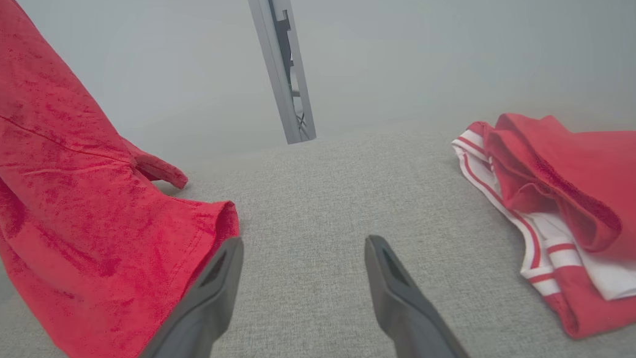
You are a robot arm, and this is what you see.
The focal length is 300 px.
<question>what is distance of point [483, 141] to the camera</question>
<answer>25.6 cm.</answer>
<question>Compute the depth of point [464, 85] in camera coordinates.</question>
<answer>67.2 cm.</answer>
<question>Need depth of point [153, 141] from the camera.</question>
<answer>69.4 cm.</answer>
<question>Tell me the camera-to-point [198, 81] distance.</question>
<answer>64.0 cm.</answer>
